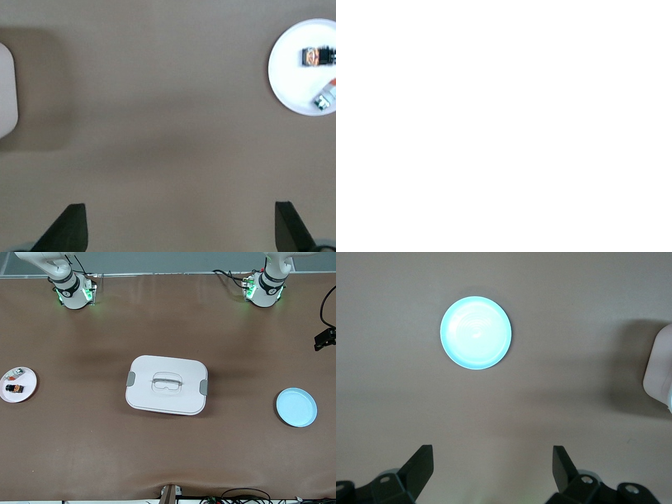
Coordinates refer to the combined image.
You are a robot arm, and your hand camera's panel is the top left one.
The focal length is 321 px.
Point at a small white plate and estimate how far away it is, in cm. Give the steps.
Pixel: (290, 78)
Edge pixels: (316, 19), (316, 116)
Span in pixels = 116 − 19 = 97 px
Actual span ≈ 18.7 cm
Depth = focal length × actual span / span in pixels = 321 × 18.7 / 97 = 61.9 cm
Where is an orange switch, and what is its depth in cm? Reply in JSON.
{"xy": [321, 55], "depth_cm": 60.0}
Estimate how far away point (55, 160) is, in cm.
67.3
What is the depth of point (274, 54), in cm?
61.7
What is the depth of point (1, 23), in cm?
63.2
